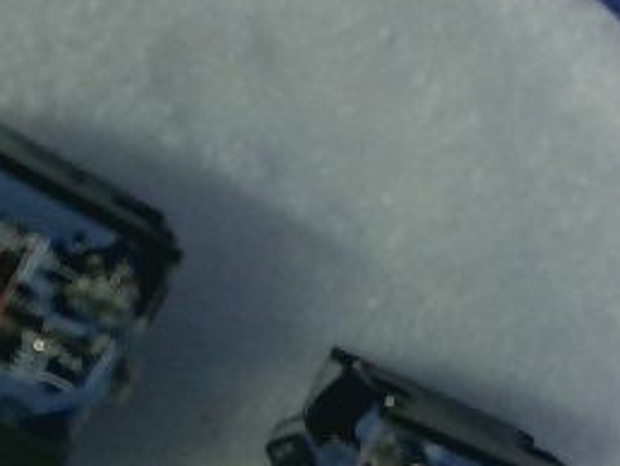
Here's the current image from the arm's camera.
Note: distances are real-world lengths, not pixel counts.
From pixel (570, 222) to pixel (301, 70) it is 4.3 centimetres.
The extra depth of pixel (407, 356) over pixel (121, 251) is 3.6 centimetres.
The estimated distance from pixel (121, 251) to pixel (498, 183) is 5.8 centimetres.
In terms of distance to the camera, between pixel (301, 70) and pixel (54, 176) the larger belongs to pixel (301, 70).
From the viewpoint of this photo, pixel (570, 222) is 15.6 centimetres away.
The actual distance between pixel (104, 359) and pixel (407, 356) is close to 5.0 centimetres.
